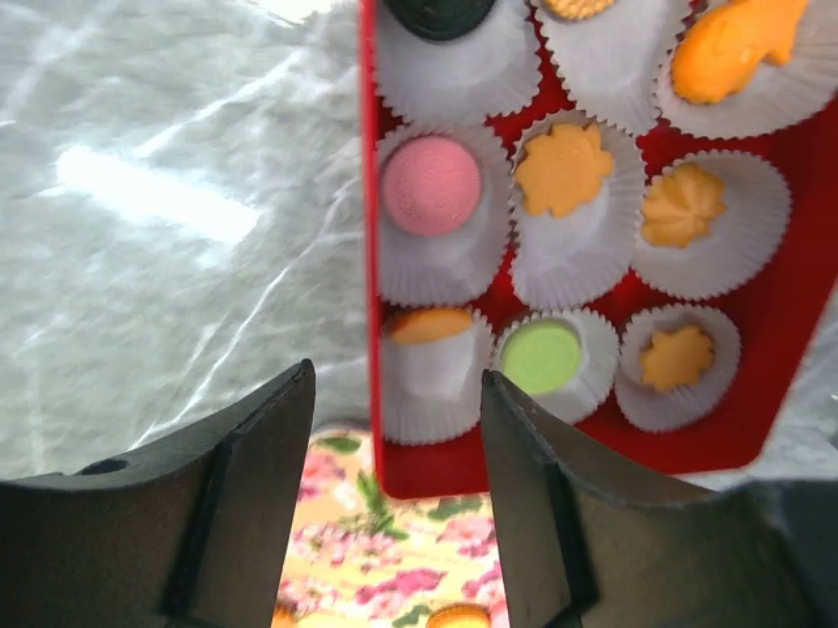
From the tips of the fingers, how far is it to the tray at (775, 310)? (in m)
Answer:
0.212
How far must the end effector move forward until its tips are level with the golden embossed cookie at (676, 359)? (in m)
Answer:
0.081
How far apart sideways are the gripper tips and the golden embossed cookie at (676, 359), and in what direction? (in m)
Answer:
right: 0.147
